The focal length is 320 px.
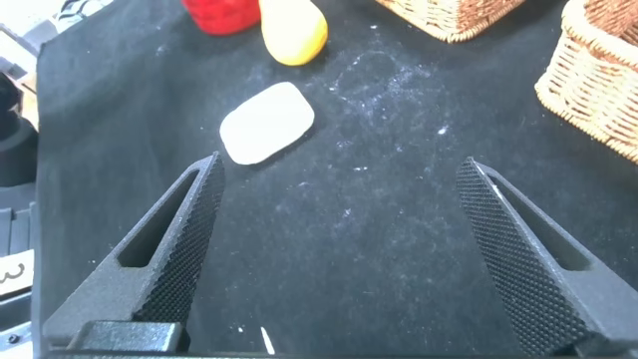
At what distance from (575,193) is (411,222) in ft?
0.354

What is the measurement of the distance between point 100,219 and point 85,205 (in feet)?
0.118

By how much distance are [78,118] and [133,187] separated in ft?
0.636

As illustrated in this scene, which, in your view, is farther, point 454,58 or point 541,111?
point 454,58

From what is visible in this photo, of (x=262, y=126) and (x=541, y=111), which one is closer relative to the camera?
(x=541, y=111)

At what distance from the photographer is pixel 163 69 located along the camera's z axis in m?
0.439

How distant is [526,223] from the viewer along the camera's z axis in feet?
0.321

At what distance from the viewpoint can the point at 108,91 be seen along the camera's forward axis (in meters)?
0.454

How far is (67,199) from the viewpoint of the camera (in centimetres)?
36.6

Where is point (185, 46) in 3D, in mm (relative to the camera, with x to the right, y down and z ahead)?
(-183, -191, 452)

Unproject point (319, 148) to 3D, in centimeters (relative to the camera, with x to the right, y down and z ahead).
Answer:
(0.2, -3.1, 29.4)

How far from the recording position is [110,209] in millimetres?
337

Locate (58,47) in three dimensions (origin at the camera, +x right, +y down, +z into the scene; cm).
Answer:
(-46.9, -24.5, 58.2)

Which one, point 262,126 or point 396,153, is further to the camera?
point 262,126

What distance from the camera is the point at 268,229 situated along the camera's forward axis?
26.8cm

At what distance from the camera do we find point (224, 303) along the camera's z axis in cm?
24.9

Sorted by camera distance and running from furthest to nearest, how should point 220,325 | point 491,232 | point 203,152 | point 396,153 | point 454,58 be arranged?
1. point 203,152
2. point 454,58
3. point 396,153
4. point 220,325
5. point 491,232

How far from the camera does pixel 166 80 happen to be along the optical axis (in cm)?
42.3

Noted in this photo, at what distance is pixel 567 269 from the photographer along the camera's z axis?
0.087 meters

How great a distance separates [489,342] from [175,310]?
182mm

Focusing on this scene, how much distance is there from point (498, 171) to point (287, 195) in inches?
6.51

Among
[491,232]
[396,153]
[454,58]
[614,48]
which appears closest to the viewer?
[491,232]

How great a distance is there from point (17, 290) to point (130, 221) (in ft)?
0.579
